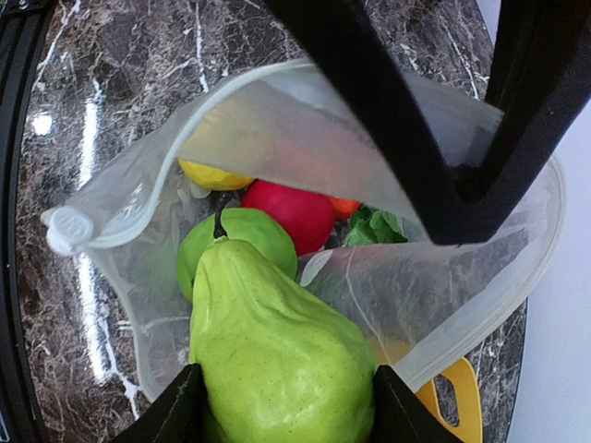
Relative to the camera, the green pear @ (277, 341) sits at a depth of 8.3 cm.
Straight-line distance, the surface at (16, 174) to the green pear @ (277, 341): 32.0 cm.
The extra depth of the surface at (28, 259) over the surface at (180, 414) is 17.1 cm.
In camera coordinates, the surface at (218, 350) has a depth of 8.7 cm.
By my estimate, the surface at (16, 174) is 23.5 cm from the camera.
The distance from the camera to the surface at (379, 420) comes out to 6.3 cm.
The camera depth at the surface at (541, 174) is 5.4 cm.
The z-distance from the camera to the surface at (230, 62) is 30.7 cm.
